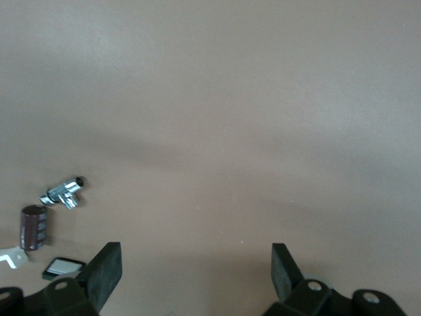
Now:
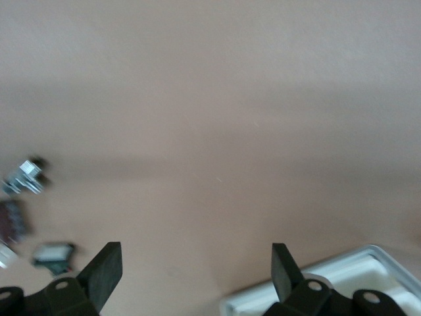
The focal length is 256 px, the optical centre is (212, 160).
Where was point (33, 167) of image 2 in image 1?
[74, 183]
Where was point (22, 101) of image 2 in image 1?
[84, 125]
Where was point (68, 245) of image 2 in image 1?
[80, 262]
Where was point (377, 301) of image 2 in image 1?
on the gripper
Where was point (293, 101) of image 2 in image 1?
[331, 185]
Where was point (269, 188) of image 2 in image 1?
hidden
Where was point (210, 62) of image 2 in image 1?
[263, 132]
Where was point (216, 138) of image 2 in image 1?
[250, 201]
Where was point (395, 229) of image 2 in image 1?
out of view
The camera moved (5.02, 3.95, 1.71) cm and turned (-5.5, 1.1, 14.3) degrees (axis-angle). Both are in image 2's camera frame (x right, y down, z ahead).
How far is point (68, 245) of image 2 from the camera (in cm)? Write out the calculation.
Same point in image 1: (80, 262)
Lens distortion: small
With the camera's turn undone = (80, 262) rotated by (5.5, -1.1, -14.3) degrees = (105, 264)
Shift in x = 105 - 68 = 37 px
Pixels from centre = 105 - 212 = -107 px
Depth = (focal length * move right - pixels from centre * move ahead) / shift = (256 * 5.02 - (-107) * 1.71) / 37 = (1285.12 - (-182.97)) / 37 = 1468.09 / 37 = 39.7 cm
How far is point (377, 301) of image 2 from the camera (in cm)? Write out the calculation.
Same point in image 1: it moves with the camera, so can't triangulate
Estimated depth ~ 9.4 cm
